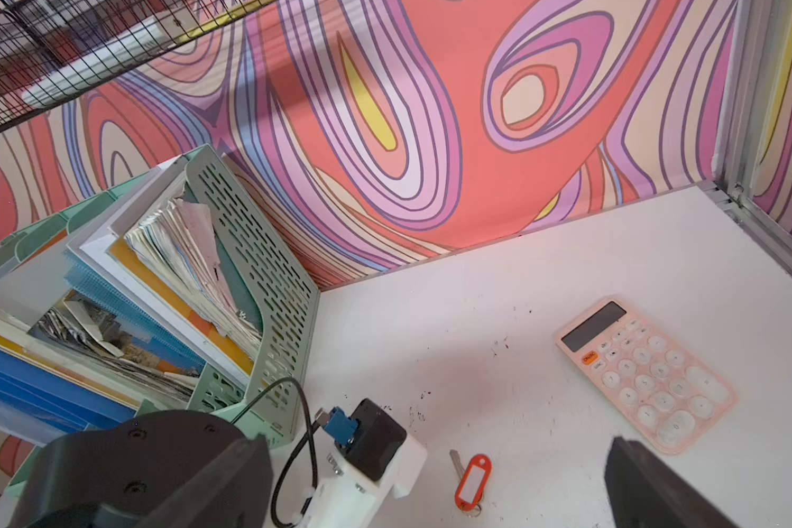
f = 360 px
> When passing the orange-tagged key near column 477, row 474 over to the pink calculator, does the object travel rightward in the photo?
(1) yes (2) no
(1) yes
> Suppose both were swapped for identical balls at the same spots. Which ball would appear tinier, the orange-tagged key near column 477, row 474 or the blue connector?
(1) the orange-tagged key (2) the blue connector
(1) the orange-tagged key
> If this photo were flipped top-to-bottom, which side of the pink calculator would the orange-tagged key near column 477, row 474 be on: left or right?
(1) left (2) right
(1) left
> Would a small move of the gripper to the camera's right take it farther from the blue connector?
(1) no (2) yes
(2) yes
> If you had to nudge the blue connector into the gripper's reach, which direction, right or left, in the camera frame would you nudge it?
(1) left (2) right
(2) right
